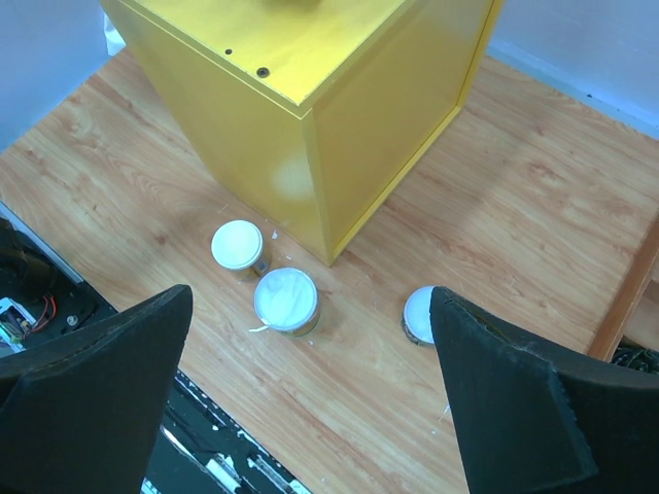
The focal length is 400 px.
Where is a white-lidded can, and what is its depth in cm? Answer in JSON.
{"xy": [286, 303], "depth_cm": 47.4}
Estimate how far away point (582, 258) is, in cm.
55.7
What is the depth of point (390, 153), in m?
0.503
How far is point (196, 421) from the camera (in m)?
0.515
